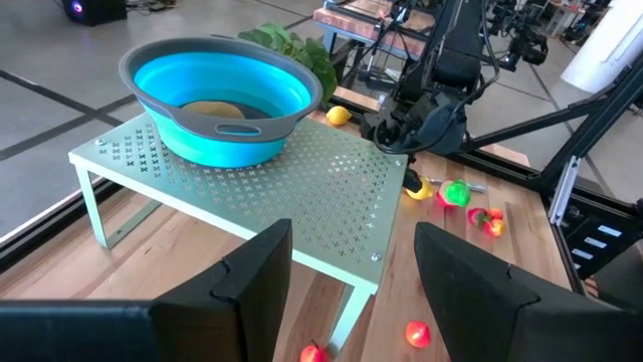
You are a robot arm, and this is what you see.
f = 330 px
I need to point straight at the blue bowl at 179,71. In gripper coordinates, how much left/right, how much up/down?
It's 182 mm to the left and 49 mm up in the gripper's frame.
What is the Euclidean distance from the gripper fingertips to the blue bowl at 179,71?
Around 360 mm, I'd say.
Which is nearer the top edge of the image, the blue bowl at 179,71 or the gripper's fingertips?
The blue bowl at 179,71 is closer to the top edge than the gripper's fingertips.
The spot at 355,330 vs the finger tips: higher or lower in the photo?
In the photo, the spot at 355,330 appears lower than the finger tips.
